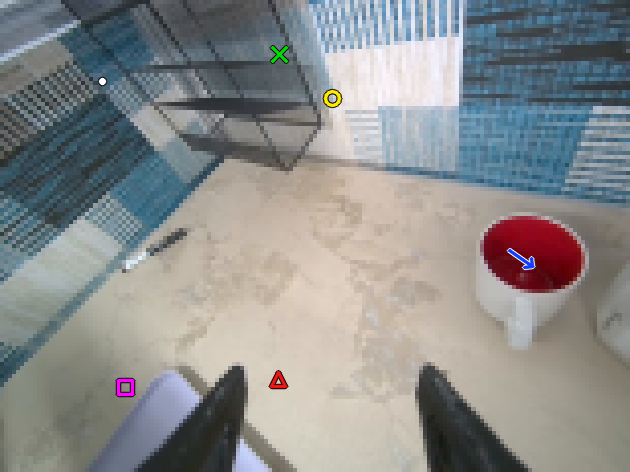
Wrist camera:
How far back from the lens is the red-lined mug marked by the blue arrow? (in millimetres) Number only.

290

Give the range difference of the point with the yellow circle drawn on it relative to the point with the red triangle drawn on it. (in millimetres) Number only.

140

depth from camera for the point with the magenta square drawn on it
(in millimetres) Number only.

424

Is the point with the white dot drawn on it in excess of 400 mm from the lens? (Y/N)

Y

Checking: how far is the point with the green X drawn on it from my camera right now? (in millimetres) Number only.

476

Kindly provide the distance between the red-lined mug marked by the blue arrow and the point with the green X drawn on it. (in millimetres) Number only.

495

